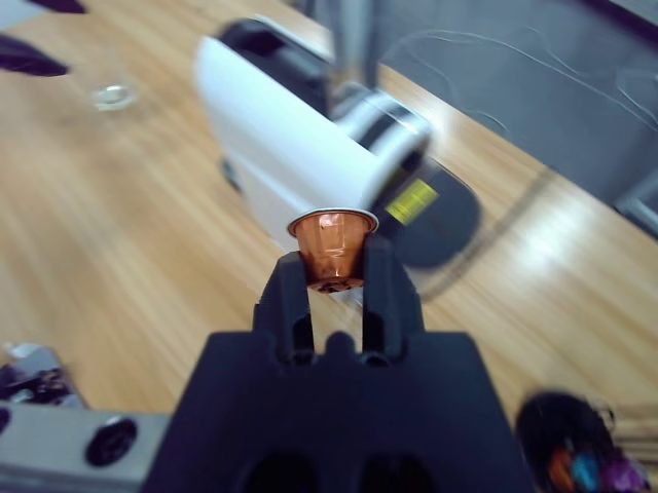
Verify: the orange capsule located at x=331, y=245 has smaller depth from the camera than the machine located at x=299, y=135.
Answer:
yes
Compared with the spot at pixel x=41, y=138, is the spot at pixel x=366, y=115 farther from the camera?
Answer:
no
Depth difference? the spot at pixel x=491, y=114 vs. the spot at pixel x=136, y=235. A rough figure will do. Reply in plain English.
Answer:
Relative to the camera, the spot at pixel x=491, y=114 is deeper than the spot at pixel x=136, y=235 by 130 cm.
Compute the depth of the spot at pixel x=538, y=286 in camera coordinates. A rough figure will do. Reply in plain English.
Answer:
The depth of the spot at pixel x=538, y=286 is 41 cm.
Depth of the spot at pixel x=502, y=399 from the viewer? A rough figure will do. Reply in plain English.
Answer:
In this image, the depth of the spot at pixel x=502, y=399 is roughly 34 cm.
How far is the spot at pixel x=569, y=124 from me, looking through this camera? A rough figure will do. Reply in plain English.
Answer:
From the viewpoint of this photo, the spot at pixel x=569, y=124 is 172 cm away.
